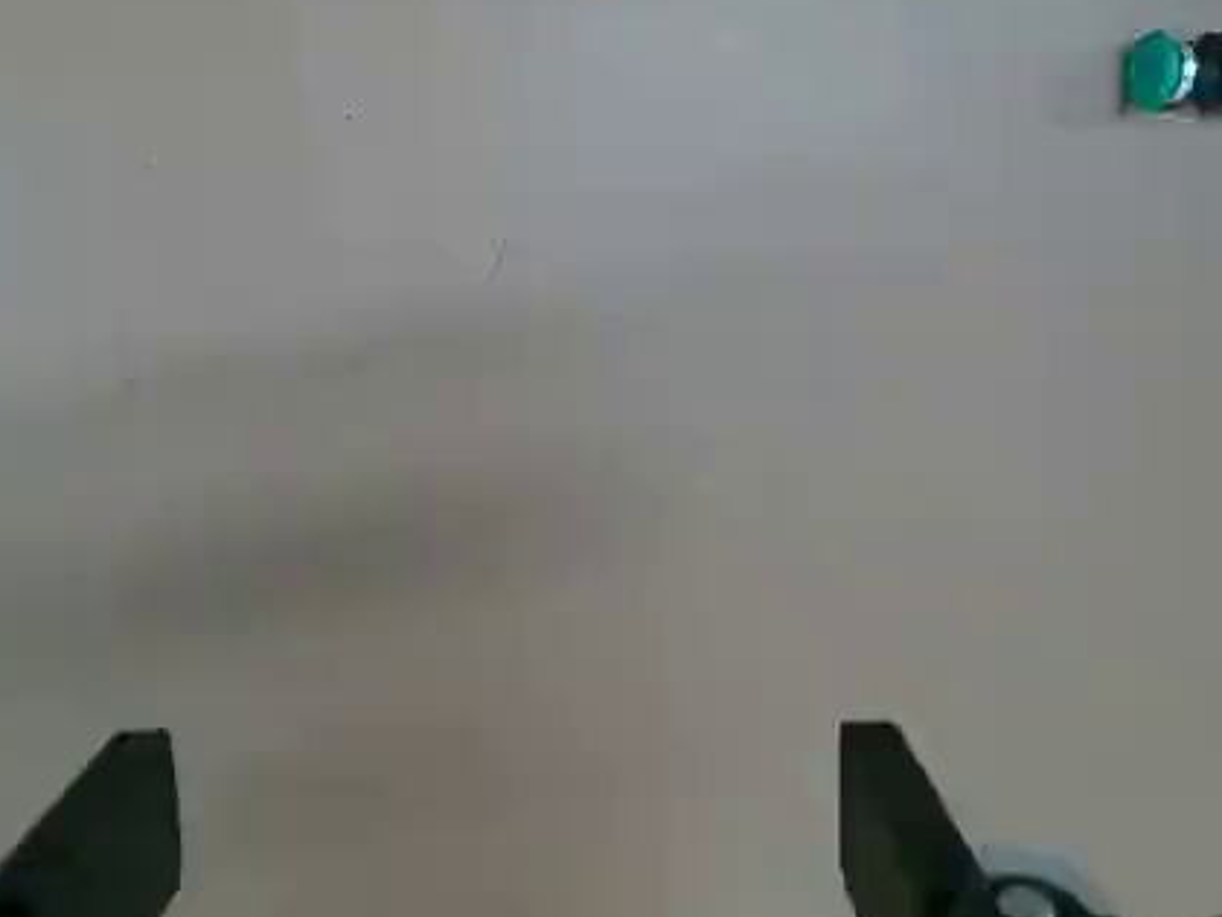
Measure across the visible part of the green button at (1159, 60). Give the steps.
Actual size ≈ 3.8 cm
Endpoints: (1159, 30), (1159, 109)
Apparent size = 109 − 30 = 79 px
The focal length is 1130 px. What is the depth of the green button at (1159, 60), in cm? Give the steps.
Depth = focal length × actual size / apparent size = 1130 × 3.8 / 79 = 54.4 cm
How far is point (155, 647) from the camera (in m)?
0.587
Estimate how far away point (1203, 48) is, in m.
0.540
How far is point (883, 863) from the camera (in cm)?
11.6
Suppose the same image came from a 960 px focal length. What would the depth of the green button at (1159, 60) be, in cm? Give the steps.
Depth = focal length × actual size / apparent size = 960 × 3.8 / 79 = 46.2 cm
